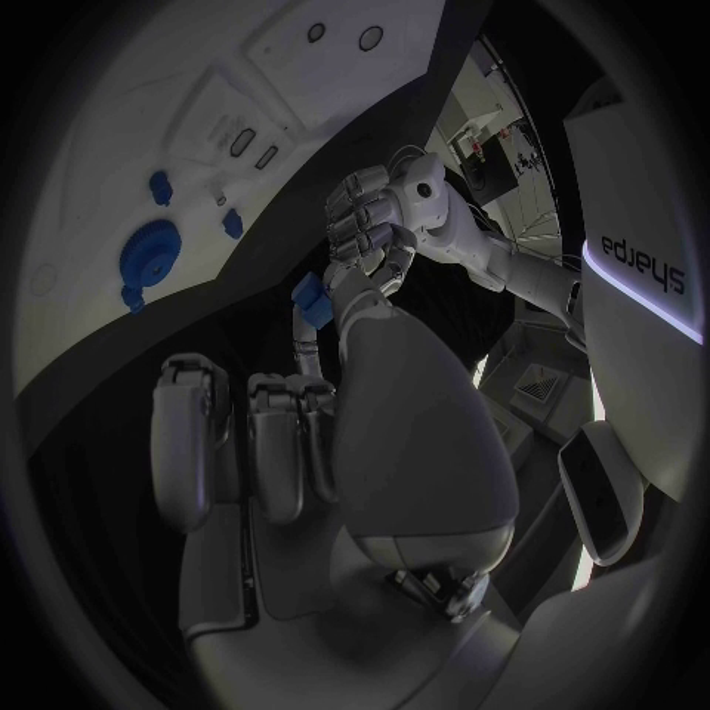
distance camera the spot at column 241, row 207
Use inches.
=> 7 in.
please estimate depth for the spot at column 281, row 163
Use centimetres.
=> 16 cm.
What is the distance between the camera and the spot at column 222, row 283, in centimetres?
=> 32 cm.
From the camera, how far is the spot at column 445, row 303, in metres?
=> 1.17 m.
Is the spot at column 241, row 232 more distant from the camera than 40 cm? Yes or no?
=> No.
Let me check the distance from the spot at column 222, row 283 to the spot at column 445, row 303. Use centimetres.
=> 121 cm.
